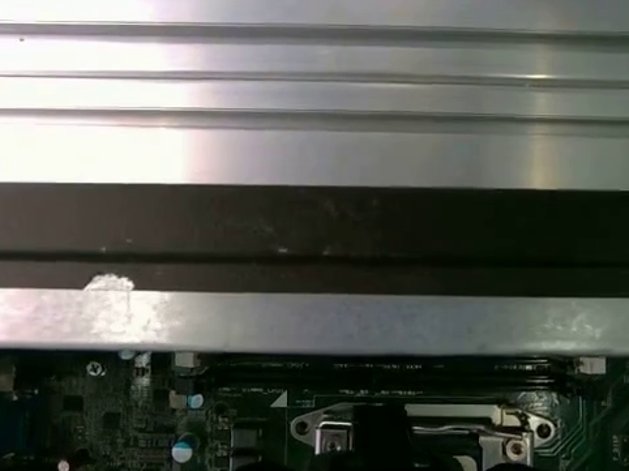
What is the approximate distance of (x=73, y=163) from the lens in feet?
0.787

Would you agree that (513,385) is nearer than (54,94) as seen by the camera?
Yes

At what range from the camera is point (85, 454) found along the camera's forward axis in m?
0.206

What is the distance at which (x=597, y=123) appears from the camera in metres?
0.230

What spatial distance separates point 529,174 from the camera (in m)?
0.229

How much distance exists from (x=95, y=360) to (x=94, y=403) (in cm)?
1.7

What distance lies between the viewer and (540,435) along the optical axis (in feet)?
0.650

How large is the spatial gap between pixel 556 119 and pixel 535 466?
0.150m

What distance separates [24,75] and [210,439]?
0.600ft

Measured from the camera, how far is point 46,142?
24.1cm

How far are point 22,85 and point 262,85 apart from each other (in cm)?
11.0

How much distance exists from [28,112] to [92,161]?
0.123 feet

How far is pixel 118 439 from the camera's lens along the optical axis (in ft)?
0.681

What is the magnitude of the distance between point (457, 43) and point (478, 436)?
0.169 metres

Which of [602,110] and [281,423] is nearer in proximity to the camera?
[281,423]

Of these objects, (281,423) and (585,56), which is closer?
(281,423)

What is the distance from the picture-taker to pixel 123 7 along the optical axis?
0.240m

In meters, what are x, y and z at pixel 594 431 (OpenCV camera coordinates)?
(0.110, 0.077, 0.197)

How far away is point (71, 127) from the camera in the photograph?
0.791 feet

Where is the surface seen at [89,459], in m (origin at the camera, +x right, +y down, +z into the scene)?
(-0.087, 0.087, 0.207)

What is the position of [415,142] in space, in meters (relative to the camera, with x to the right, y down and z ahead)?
(0.046, -0.042, 0.234)
